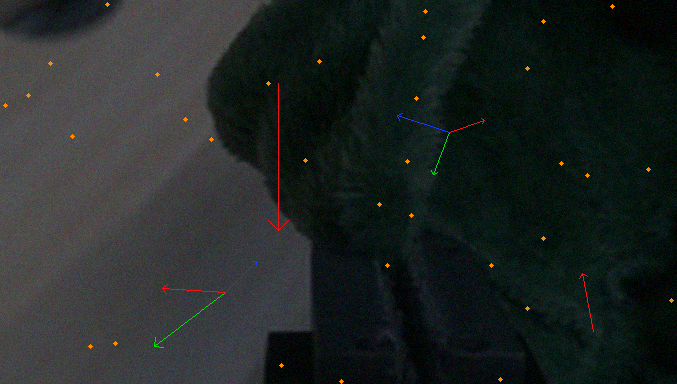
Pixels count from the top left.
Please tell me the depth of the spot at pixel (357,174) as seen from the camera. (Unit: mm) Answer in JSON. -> {"answer_mm": 97}
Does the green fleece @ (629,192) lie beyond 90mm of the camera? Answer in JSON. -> {"answer": true}
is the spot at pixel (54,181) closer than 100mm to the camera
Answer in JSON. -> {"answer": false}
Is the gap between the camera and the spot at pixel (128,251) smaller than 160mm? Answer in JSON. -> {"answer": false}
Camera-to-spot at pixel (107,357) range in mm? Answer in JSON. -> {"answer_mm": 193}
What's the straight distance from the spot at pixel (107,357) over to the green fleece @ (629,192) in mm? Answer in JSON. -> {"answer_mm": 131}
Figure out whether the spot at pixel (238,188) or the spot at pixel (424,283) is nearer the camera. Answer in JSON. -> {"answer": "spot at pixel (424,283)"}
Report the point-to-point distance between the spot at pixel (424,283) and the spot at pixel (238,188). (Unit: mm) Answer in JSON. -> {"answer_mm": 145}
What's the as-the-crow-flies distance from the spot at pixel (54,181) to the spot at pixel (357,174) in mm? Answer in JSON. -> {"answer_mm": 157}
